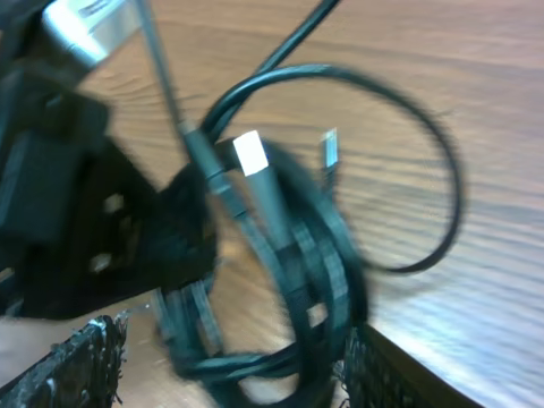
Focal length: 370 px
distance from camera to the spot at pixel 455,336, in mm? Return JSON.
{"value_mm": 218}

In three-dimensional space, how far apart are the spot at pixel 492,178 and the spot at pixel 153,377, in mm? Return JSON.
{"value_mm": 264}

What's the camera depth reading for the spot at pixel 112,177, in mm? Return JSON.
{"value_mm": 124}

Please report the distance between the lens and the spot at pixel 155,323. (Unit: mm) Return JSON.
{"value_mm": 264}

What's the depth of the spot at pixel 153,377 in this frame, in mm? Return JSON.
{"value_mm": 247}

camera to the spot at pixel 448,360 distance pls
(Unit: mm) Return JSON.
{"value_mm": 213}

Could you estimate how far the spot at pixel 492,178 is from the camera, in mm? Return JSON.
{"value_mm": 254}

